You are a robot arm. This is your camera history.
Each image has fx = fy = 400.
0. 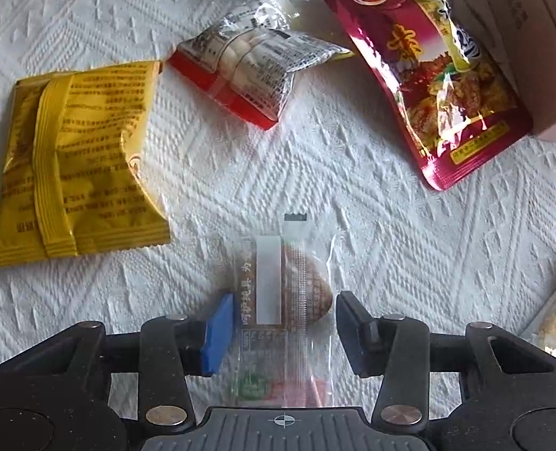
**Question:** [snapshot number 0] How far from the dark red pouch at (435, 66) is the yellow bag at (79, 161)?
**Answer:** 0.184 m.

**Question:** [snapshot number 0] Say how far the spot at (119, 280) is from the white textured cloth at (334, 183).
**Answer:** 0.109 m.

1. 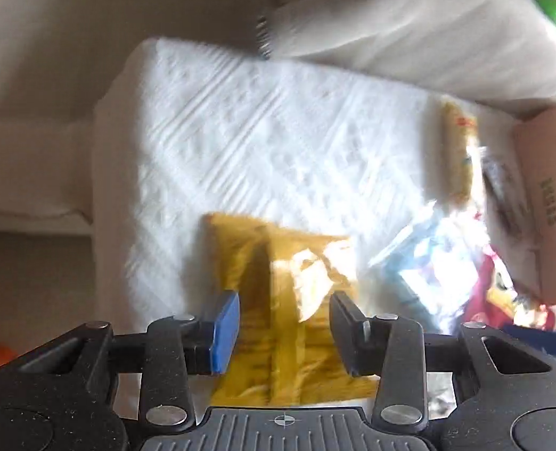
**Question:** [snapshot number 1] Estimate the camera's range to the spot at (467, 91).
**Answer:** 0.328 m.

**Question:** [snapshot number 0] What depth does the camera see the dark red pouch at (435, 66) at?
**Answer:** 0.192 m.

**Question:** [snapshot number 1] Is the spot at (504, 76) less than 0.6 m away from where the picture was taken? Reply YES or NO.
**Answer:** YES.

